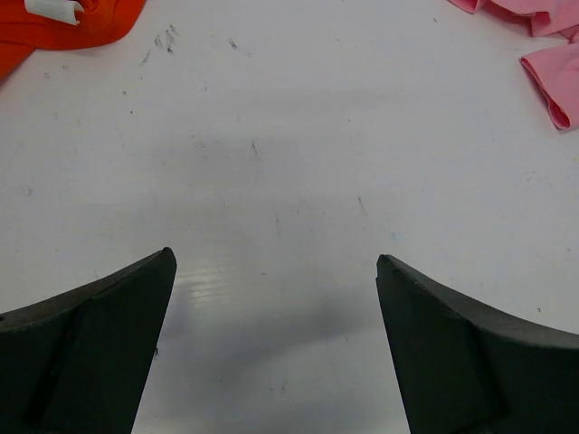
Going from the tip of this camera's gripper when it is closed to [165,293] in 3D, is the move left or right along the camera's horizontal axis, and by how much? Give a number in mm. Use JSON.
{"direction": "left", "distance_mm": 43}

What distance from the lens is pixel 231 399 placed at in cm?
20.5

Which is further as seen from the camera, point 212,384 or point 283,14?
point 283,14

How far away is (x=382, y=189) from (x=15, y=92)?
10.10 inches

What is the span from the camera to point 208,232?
0.229m

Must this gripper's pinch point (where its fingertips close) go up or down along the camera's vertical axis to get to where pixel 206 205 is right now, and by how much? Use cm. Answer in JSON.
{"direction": "up", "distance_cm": 2.7}

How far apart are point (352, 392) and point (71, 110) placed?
0.257 meters

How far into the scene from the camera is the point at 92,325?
8.9 cm

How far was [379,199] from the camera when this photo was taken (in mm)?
264

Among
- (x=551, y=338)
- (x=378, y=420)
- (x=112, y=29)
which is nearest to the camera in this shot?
(x=551, y=338)

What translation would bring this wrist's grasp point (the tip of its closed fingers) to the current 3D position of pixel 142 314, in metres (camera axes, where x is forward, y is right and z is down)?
(-0.031, -0.043, 0.014)

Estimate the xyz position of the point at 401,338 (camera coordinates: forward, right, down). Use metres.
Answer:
(0.118, 0.038, 0.040)

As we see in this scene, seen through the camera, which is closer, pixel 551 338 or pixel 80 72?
pixel 551 338

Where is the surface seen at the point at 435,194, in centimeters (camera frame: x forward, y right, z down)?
(27.6, 11.5, -1.9)

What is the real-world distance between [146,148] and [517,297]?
29.1 centimetres

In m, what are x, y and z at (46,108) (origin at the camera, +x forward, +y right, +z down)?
(0.227, -0.157, -0.072)

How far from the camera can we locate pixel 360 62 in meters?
0.296

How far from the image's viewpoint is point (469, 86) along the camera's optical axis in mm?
316

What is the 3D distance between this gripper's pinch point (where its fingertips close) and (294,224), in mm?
96

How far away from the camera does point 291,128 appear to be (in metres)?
0.264

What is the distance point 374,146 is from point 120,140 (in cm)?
18.3

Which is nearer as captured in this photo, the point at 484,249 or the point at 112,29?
the point at 112,29

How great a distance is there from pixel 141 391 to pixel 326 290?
0.456 feet

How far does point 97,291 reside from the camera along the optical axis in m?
0.098

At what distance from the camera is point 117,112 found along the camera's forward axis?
23.7 centimetres

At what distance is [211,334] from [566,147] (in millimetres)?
350

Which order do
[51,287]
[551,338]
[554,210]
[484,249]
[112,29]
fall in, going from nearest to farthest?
[551,338], [51,287], [112,29], [484,249], [554,210]
